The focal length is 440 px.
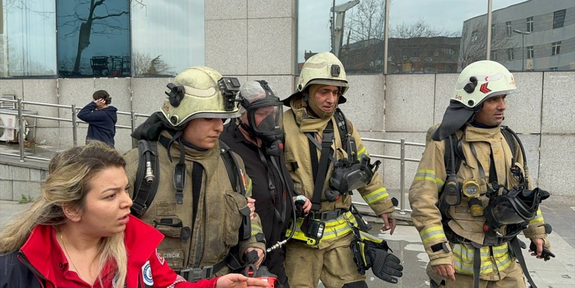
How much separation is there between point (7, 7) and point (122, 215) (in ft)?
36.0

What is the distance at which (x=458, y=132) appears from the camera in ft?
9.65

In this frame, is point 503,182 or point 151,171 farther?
point 503,182

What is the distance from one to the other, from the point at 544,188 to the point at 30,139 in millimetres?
10490

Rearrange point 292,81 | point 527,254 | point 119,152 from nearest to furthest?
point 119,152 < point 527,254 < point 292,81

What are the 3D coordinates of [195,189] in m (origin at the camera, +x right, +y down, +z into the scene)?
(-0.48, 0.24, 2.30)

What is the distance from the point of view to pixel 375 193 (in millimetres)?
3455

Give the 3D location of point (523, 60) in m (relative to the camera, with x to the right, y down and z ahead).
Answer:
(4.21, -1.50, 7.87)

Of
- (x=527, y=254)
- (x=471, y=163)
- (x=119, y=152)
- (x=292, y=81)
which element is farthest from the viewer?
(x=292, y=81)

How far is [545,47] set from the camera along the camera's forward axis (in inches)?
308

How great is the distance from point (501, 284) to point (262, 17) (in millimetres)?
6671

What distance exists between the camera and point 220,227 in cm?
231

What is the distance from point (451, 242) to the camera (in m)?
2.92

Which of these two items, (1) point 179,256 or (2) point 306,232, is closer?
(1) point 179,256

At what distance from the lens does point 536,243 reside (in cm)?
303

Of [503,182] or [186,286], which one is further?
[503,182]

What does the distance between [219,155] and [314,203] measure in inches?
39.5

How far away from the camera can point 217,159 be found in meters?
2.43

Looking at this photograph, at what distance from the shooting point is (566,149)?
7.56 m

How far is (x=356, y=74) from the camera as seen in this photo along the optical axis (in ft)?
27.5

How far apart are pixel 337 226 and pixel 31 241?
2.13m

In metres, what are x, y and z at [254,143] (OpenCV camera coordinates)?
(-0.23, 0.00, 3.02)

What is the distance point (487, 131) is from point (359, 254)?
1206 mm
